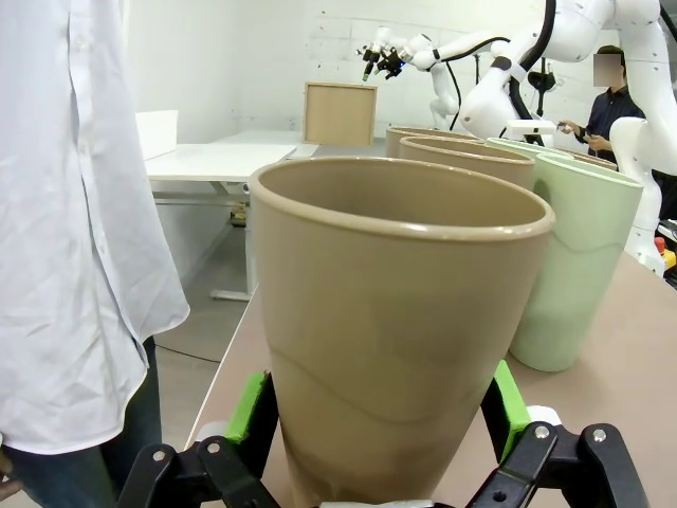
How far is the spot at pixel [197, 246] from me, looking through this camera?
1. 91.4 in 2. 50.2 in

1

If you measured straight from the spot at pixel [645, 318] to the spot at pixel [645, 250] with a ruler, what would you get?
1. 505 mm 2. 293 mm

1

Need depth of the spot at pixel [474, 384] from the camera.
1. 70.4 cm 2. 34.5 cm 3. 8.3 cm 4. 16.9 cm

3

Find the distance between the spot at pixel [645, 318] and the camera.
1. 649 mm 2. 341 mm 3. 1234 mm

2

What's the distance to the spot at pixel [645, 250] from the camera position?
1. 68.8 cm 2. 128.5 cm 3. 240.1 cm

1

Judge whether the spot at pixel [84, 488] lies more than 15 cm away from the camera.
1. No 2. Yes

2

